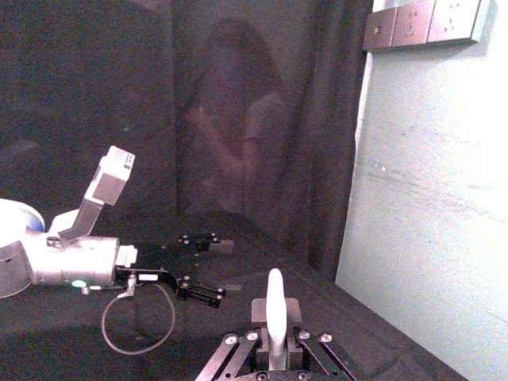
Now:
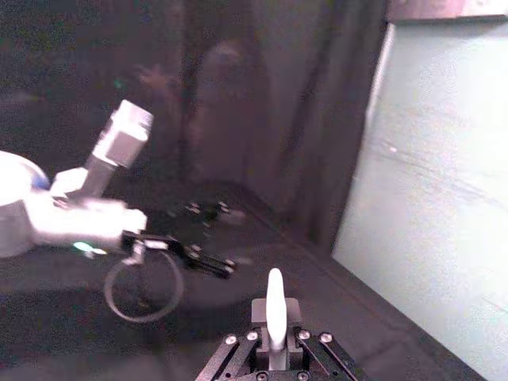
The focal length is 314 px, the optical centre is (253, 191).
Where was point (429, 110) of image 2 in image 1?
[413, 129]
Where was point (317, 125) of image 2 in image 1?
[308, 151]
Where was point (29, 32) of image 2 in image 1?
[32, 87]
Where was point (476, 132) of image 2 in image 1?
[459, 147]
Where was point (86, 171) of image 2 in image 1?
[78, 212]
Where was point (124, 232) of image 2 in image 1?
[116, 267]
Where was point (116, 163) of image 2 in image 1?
[103, 203]
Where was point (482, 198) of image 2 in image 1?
[474, 210]
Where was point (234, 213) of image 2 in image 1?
[224, 242]
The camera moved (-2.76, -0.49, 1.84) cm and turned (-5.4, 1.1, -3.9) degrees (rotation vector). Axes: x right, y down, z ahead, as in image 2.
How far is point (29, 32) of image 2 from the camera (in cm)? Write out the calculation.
Same point in image 1: (32, 87)
Lens distortion: small
With the camera's turn undone = (32, 87) rotated by (5.4, -1.1, 3.9) degrees = (23, 35)
Disparity in x = 23 - 29 = -6 px, too small to triangulate
Estimated depth: about 59.5 cm
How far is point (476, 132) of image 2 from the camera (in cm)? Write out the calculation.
Same point in image 1: (459, 147)
Lens distortion: small
With the camera's turn undone = (459, 147) rotated by (5.4, -1.1, 3.9) degrees = (457, 131)
Disparity in x = 457 - 476 = -19 px
Pixels from centre = 457 - 253 = 204 px
Depth = (focal length * move right - pixels from centre * move ahead) / disparity = (314 * (-2.76) - 204 * 1.84) / (-19) = (-866.64 - 375.36) / (-19) = -1242 / (-19) = 65.4 cm
